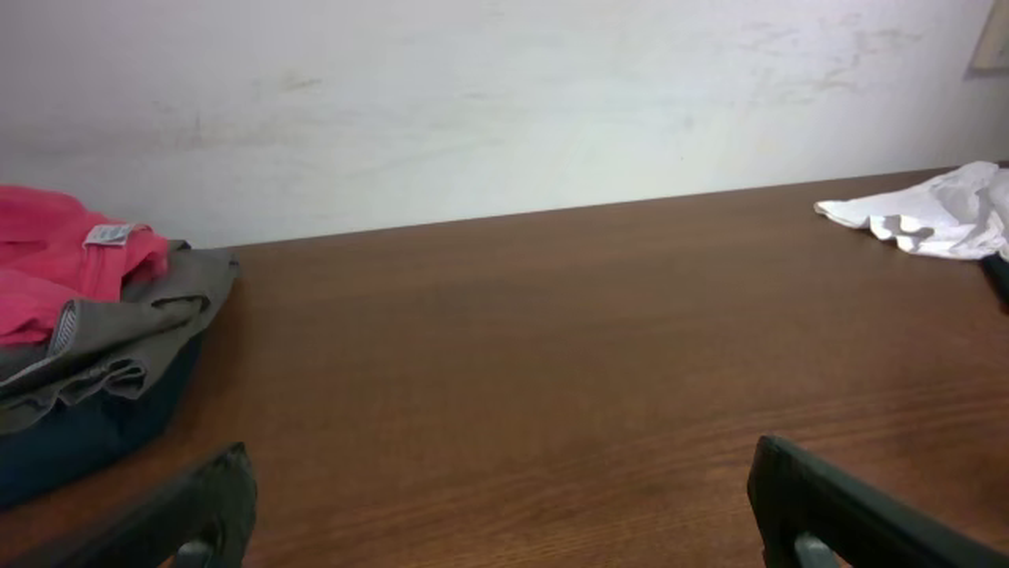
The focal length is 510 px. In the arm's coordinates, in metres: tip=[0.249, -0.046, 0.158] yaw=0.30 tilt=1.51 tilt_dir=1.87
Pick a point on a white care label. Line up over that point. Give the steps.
White care label: at (111, 235)
Spot straight below the gripper: below the image
Gap right in the image ~ -0.291 m
Gap up in the image ~ 0.276 m
Image right, in the arm's axes = (cos(yaw), sin(yaw)) = (cos(0.30), sin(0.30)) = (0.955, 0.296)
Image up, in the arm's axes = (-sin(yaw), cos(yaw)) = (-0.296, 0.955)
Move = gap right * image right + gap up * image up = -0.291 * (0.955, 0.296) + 0.276 * (-0.296, 0.955) = (-0.360, 0.177) m
Goal = tip + move = (0.249, -0.046) + (-0.360, 0.177) = (-0.111, 0.131) m
Distance to move = sqrt((-0.360)**2 + 0.177**2) = 0.401 m
Lined up to begin with (within 0.02 m)? 0.401 >= 0.02, so no
